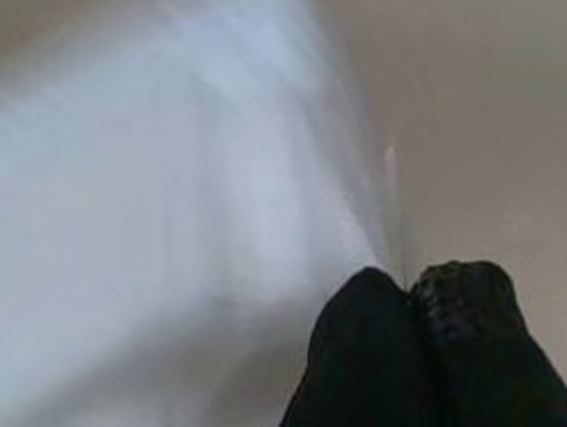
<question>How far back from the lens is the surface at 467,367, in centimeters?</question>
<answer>Depth: 7.1 cm.</answer>
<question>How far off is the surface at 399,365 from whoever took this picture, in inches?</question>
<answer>The depth is 2.8 in.</answer>
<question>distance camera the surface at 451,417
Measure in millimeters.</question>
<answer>About 65 mm.</answer>
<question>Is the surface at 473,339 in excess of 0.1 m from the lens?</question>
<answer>no</answer>
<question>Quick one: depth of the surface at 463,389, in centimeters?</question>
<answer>Around 6.8 cm.</answer>
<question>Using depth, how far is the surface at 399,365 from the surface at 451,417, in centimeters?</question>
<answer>0.9 cm</answer>
